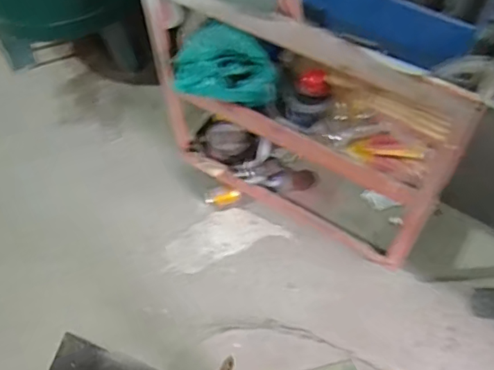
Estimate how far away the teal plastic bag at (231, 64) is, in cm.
121.4
